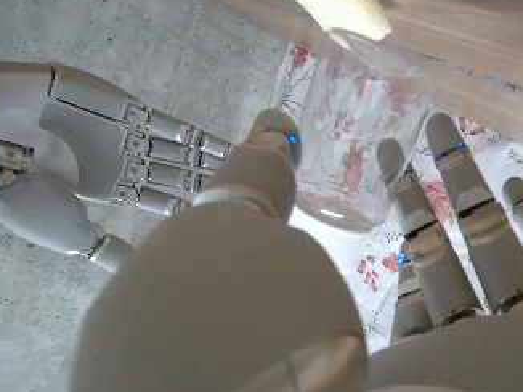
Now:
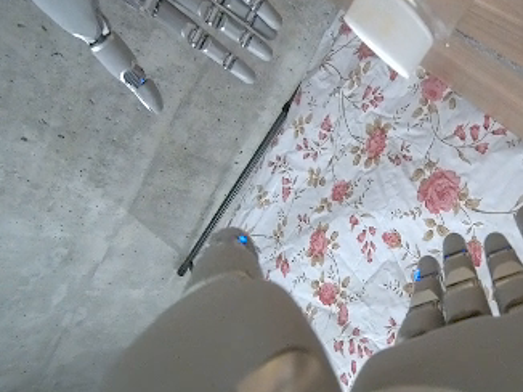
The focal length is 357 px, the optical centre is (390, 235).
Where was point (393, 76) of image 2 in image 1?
[360, 91]
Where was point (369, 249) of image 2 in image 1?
[372, 278]
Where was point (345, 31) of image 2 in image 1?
[299, 63]
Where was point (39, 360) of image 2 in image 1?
out of view
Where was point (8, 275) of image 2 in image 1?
out of view
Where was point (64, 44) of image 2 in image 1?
hidden
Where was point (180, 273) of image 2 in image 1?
hidden
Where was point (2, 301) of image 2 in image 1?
out of view
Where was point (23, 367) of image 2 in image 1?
out of view
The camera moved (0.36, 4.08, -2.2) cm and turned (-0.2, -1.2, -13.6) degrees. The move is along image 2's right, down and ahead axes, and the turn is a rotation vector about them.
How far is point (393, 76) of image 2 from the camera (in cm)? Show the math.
Match in image 1: (360, 91)
Lens distortion: small, but non-square pixels can throw off triangulation
Depth ~ 75.1 cm
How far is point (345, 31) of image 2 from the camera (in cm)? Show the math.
Match in image 1: (299, 63)
Lens distortion: small, but non-square pixels can throw off triangulation
Depth ~ 84.5 cm
